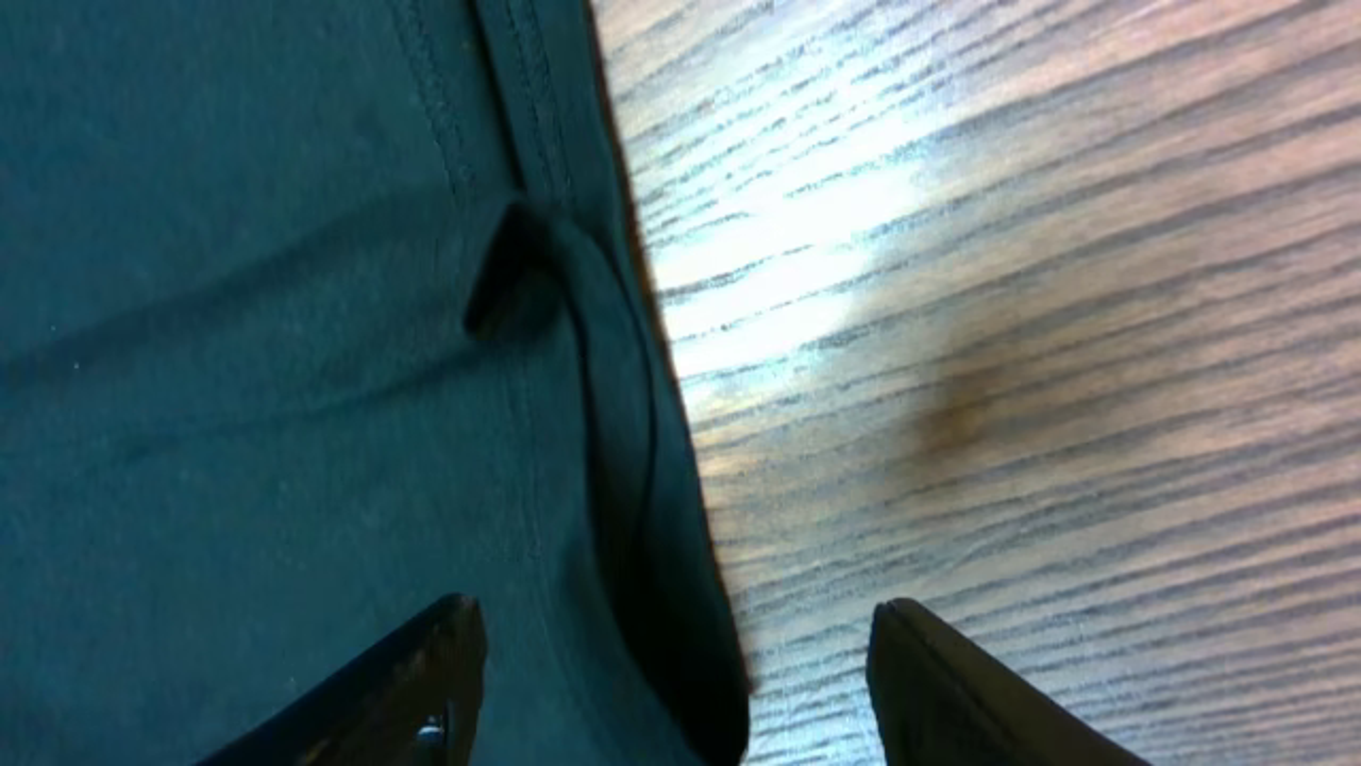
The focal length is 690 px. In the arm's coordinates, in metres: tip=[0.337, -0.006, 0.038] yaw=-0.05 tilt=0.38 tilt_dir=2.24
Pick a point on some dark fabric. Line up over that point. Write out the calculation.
Dark fabric: pixel (343, 424)
Where the gripper would land: (735, 517)
Error right in the picture: about -0.096 m
Error up in the picture: about 0.013 m
Picture right, in the arm's axes = (cos(yaw), sin(yaw)) = (cos(-0.05), sin(-0.05)) = (0.999, -0.050)
Picture up, in the arm's axes = (-sin(yaw), cos(yaw)) = (0.050, 0.999)
Move = error right * picture right + error up * picture up = -0.096 * (0.999, -0.050) + 0.013 * (0.050, 0.999) = (-0.095, 0.018) m
New position = tip + move = (0.337, -0.006) + (-0.095, 0.018) = (0.242, 0.012) m
Length of the move = sqrt((-0.095)^2 + 0.018^2) = 0.097 m
Lined up before moving (within 0.02 m)? 0.097 >= 0.02, so no
